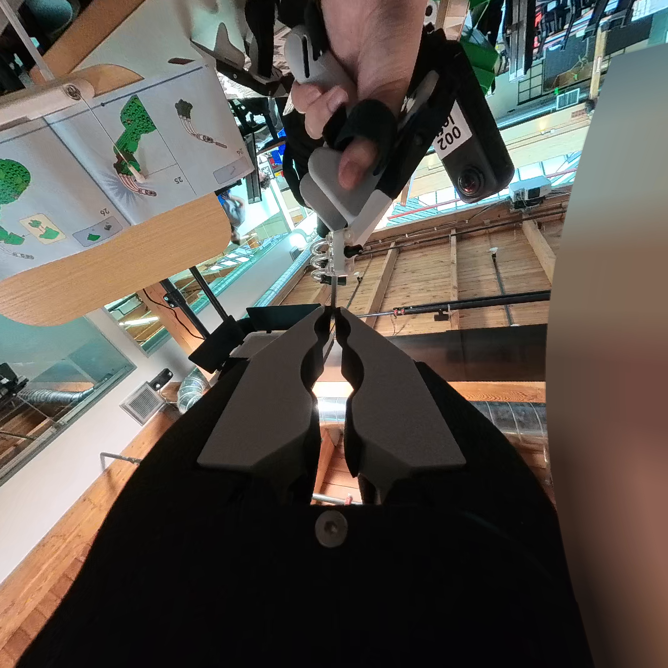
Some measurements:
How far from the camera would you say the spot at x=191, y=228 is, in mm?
425
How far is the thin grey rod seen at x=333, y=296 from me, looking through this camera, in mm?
153
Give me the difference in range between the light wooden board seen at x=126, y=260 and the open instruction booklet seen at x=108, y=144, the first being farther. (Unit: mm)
85
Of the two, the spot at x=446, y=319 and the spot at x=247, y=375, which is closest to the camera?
spot at x=247, y=375
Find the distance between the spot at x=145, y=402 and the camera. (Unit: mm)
3652
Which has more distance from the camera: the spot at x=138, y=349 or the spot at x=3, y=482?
spot at x=138, y=349
